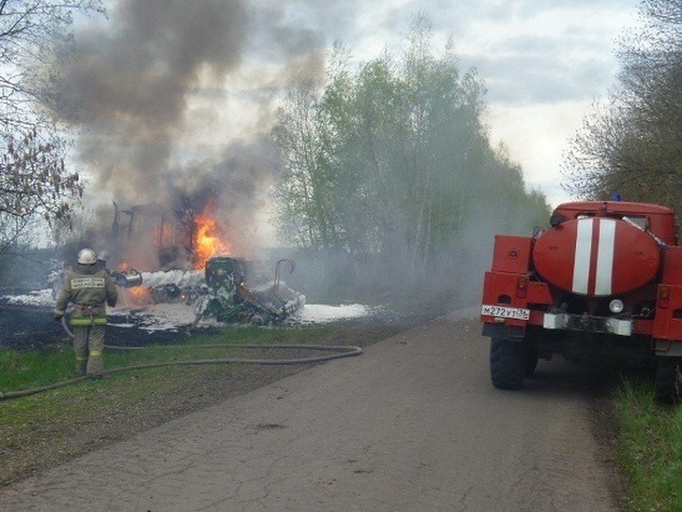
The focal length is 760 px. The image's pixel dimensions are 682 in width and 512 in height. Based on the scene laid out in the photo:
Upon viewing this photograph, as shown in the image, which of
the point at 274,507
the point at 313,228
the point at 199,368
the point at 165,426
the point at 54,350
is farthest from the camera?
the point at 313,228

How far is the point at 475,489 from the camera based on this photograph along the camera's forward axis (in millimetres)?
5426

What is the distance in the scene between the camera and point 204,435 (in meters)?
6.83

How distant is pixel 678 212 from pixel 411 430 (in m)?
12.9

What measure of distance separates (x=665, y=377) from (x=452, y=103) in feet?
98.6

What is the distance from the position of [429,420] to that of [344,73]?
3042cm

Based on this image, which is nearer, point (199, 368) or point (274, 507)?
point (274, 507)

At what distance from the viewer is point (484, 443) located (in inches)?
266

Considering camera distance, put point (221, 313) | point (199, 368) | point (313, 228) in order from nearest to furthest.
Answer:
point (199, 368)
point (221, 313)
point (313, 228)

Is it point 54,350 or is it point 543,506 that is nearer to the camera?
point 543,506

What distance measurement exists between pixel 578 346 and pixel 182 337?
325 inches

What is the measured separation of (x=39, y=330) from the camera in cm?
1600

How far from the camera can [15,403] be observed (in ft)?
28.3

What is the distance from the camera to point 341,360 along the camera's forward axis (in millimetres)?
11617

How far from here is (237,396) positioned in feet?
28.5

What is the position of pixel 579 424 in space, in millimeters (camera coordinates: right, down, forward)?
(2419, 1700, 7727)

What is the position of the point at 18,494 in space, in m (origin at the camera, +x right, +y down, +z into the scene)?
(-2.18, 1.61, 5.15)

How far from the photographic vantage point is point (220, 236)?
20953 mm

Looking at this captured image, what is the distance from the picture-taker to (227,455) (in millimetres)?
6191

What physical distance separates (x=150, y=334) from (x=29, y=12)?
20.4 ft

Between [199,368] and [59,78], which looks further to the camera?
[59,78]

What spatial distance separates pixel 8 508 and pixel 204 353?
7.45 m

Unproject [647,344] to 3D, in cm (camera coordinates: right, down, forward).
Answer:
(349, 101, 871)
